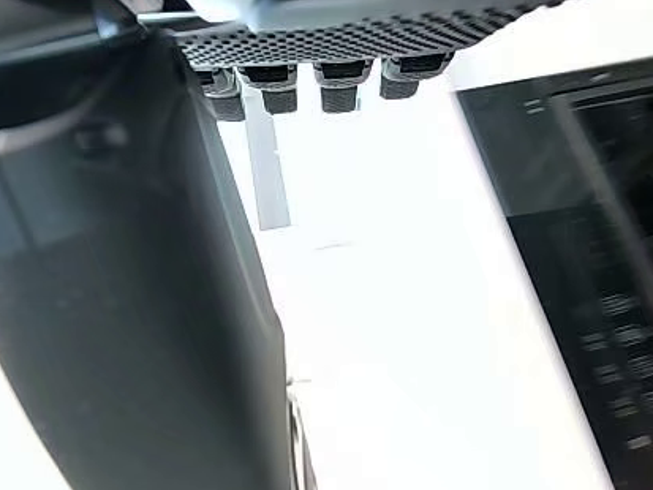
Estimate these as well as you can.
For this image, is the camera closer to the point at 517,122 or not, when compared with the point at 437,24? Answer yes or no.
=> No.
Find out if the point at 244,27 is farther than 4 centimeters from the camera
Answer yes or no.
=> Yes.
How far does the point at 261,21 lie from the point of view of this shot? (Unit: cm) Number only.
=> 6.1
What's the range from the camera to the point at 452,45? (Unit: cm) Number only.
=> 8.9
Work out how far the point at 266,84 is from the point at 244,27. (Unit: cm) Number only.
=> 5.4
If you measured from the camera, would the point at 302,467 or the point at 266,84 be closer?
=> point at 302,467
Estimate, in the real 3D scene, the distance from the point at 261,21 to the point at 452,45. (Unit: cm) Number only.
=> 4.4
